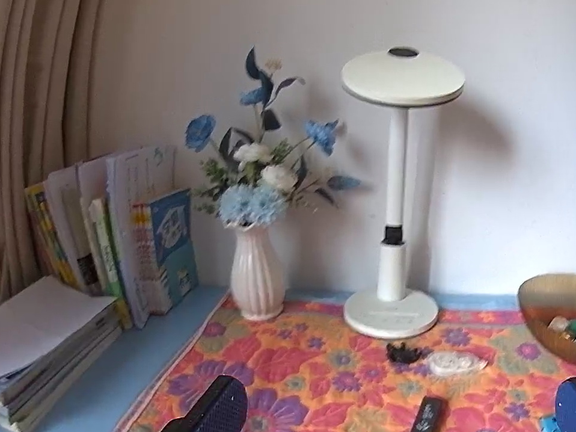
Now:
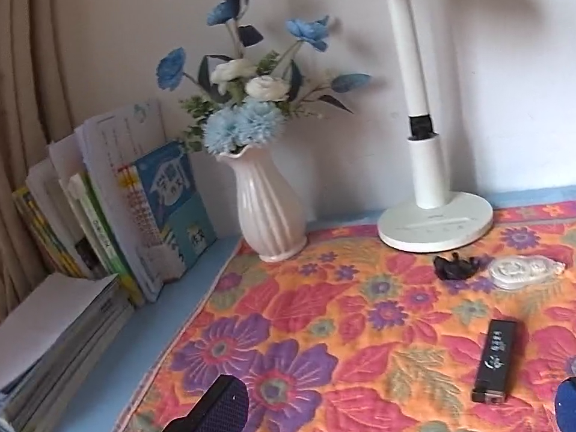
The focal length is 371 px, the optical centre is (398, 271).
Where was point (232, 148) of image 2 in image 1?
[242, 222]
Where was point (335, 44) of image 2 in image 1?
[338, 146]
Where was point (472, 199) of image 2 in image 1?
[422, 298]
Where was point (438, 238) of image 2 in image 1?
[391, 327]
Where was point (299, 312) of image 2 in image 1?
[278, 368]
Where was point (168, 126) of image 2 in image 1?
[177, 173]
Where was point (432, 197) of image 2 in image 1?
[391, 292]
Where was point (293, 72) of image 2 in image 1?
[300, 166]
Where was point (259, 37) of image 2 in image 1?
[277, 124]
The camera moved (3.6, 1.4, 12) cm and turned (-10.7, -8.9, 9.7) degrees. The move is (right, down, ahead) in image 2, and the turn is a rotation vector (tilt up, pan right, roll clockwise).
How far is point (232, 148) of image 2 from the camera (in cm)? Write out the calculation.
In image 1: (242, 222)
Lens distortion: too large to triangulate
Depth by eye ≈ 40.1 cm
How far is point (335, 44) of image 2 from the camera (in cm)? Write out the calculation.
In image 1: (338, 146)
Lens distortion: too large to triangulate
Depth by eye ≈ 47.7 cm
